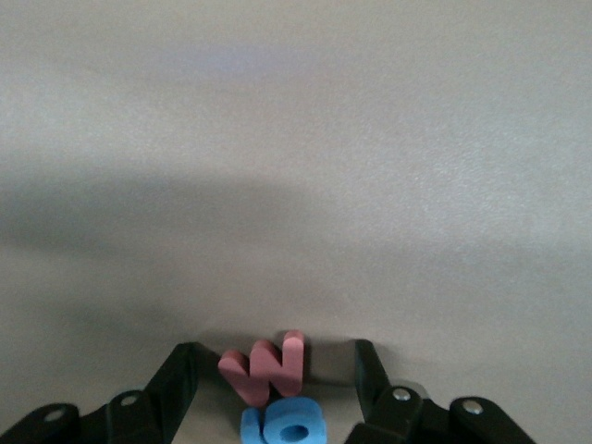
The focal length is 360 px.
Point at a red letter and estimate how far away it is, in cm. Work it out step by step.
Location: (265, 371)
Opposite edges: (230, 383), (304, 359)
Span in pixels = sqrt((304 - 230)^2 + (383 - 359)^2) = 78 px
True span ≈ 3.2 cm
Depth = focal length * true span / span in pixels = 360 * 3.2 / 78 = 14.8 cm
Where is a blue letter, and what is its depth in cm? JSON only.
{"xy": [294, 426], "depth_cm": 14.7}
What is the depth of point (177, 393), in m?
0.131
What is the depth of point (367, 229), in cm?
14.7
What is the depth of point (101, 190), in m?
0.148
